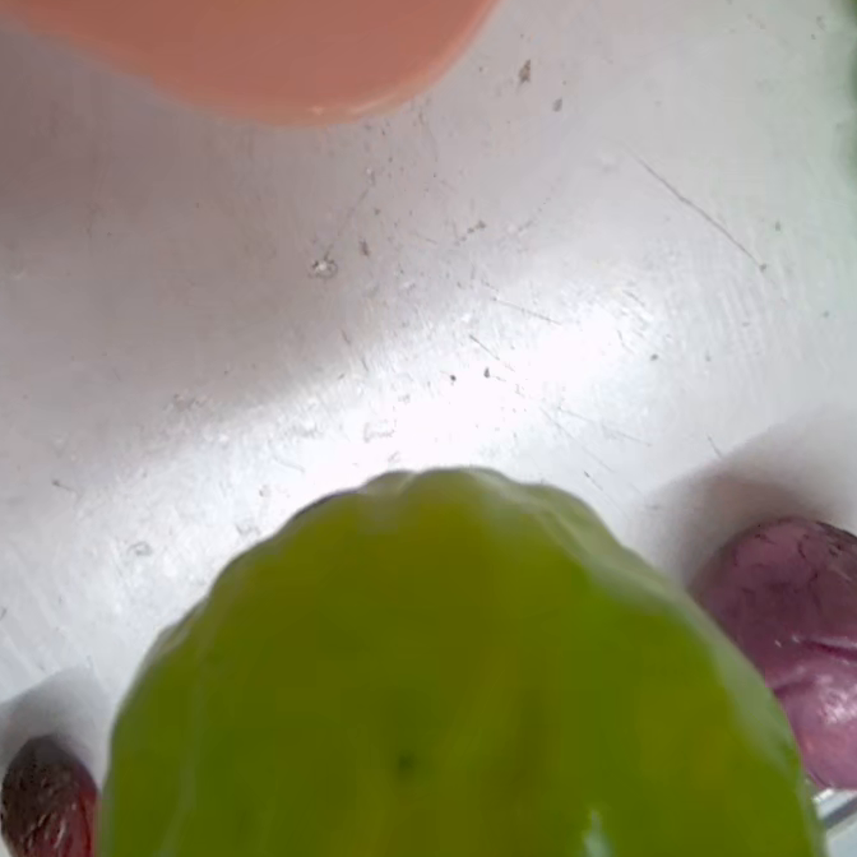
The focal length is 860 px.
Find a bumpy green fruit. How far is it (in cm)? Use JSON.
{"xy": [461, 818], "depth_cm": 6.0}
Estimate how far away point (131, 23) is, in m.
0.103
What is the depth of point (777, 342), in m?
0.213
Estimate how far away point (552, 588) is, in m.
0.071
